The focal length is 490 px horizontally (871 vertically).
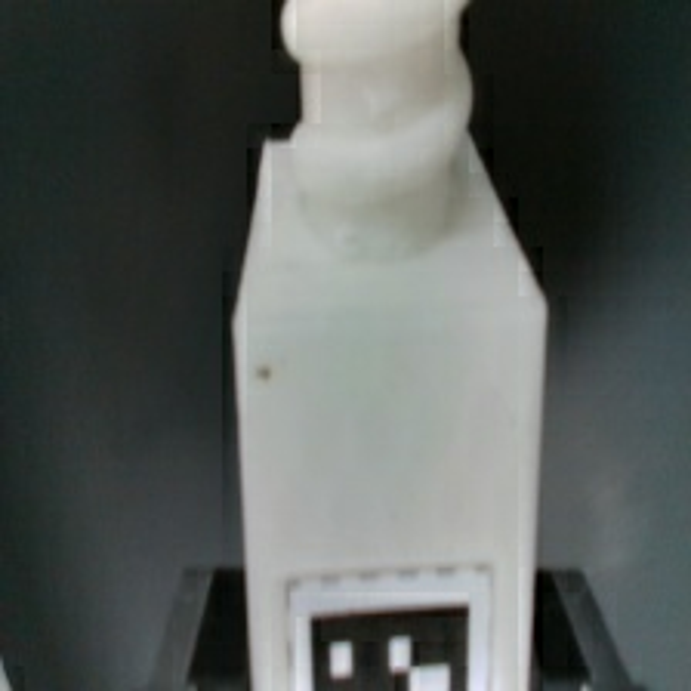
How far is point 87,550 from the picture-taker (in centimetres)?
10.6

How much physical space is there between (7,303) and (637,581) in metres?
0.139

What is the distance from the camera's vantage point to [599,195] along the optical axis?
0.097 m

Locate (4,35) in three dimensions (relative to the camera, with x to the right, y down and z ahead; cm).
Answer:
(-6.3, -3.1, 8.8)

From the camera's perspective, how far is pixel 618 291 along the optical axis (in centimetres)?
10.1

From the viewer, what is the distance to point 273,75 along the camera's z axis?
0.091 meters

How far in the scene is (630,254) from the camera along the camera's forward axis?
3.91 inches

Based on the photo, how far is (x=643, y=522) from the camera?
0.110m

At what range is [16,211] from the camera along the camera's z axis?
0.306 feet

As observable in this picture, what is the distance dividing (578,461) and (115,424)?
9.9 centimetres

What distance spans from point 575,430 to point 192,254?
3.25 inches

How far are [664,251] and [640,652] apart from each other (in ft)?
0.180

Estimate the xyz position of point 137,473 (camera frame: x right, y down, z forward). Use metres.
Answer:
(-0.045, 0.016, 0.104)

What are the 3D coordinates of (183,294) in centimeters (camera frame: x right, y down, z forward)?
(-3.3, -0.5, 9.7)

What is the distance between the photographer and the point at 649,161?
9.6 cm

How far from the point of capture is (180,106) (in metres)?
0.091

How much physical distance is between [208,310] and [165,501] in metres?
0.026
